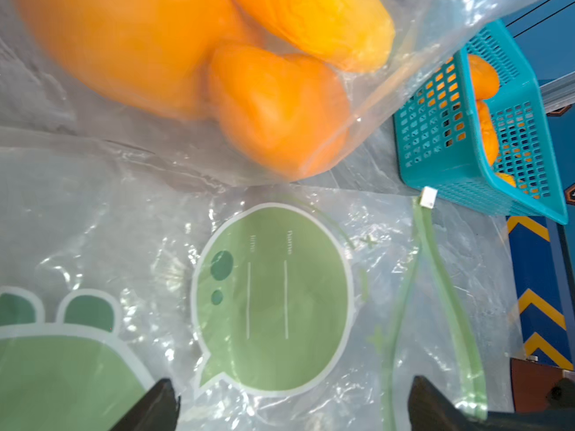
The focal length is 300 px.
Straight-line range from the fingertips to the teal perforated basket at <437, 127>: 12.5 in.
